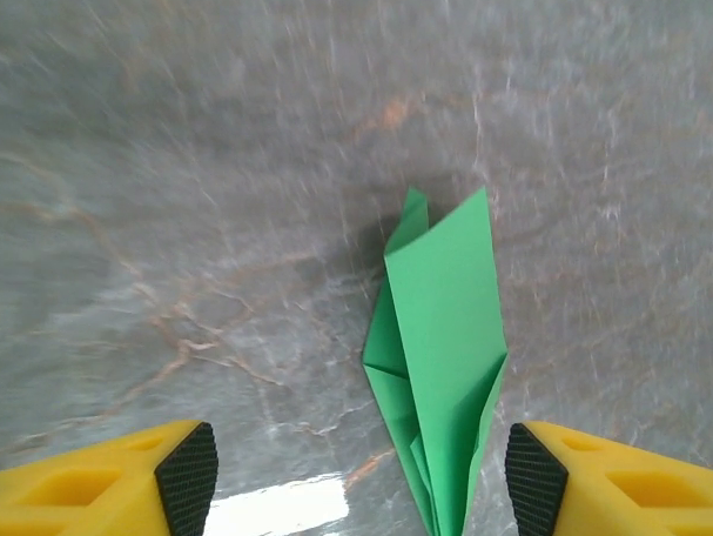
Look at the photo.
Tell me the distance from the viewpoint to the paper at (445, 363). Report lengths in mm.

The estimated depth of the paper at (445, 363) from the camera is 223 millimetres.

Quick one: depth of point (426, 283) (mm)?

Point (426, 283) has a depth from the camera of 206 millimetres.

Estimate the depth separation of point (555, 183) relative to point (113, 199). Report lengths in mm.

Relative to point (113, 199), point (555, 183) is further back by 141 millimetres.

